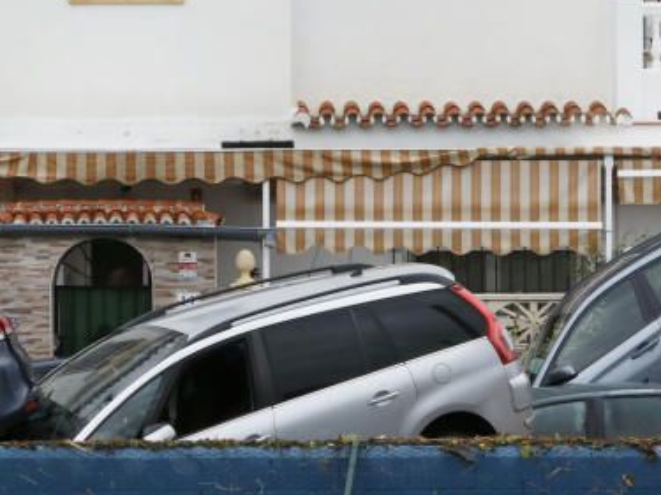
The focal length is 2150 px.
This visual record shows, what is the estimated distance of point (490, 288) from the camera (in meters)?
26.6

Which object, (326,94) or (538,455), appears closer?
(538,455)

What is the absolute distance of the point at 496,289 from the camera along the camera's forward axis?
26.5 m

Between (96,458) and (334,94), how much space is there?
1521cm

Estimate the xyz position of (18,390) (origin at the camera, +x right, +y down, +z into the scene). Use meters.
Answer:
(-2.29, 1.05, 15.77)

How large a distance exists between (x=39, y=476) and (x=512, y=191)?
12885 millimetres

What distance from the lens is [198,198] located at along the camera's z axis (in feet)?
86.1

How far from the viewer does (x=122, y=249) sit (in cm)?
2373

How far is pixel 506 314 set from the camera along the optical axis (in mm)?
23189

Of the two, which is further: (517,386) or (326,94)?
(326,94)

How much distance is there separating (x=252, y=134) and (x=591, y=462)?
14716 millimetres

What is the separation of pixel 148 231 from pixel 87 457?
10.9m

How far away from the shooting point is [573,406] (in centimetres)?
1500

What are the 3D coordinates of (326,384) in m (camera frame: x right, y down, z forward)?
(-0.02, 0.88, 13.71)

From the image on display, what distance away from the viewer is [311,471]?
1234cm

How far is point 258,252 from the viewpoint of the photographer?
25.1 m

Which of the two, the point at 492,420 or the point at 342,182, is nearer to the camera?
the point at 492,420

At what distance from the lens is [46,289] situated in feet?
76.4

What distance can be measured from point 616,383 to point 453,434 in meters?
2.31

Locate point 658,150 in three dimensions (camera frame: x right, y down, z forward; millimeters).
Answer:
(3700, -1094, 24194)

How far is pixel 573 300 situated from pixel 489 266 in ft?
32.0
